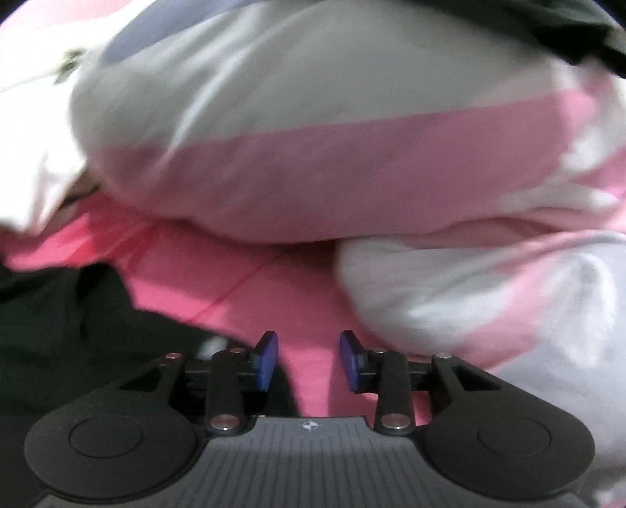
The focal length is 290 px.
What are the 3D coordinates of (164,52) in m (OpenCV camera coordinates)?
(-0.075, -0.111, 0.106)

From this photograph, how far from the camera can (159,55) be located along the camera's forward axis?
107 mm

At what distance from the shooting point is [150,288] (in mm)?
171

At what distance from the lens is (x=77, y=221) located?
220mm

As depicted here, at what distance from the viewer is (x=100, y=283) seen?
0.529 feet

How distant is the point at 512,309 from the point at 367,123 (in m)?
0.104

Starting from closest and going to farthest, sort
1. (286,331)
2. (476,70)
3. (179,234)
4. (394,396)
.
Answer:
(394,396)
(476,70)
(286,331)
(179,234)

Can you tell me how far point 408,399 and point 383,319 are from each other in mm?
82

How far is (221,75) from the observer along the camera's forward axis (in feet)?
0.369

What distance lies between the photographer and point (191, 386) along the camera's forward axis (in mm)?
82

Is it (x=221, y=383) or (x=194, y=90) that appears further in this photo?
(x=194, y=90)

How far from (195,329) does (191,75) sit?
0.134 m

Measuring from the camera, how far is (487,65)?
86 mm

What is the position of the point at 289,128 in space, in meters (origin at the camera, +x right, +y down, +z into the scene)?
(-0.010, -0.066, 0.128)

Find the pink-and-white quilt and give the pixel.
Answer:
(313, 156)

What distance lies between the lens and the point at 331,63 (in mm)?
106

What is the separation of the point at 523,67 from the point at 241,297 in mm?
200

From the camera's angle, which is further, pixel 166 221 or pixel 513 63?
pixel 166 221
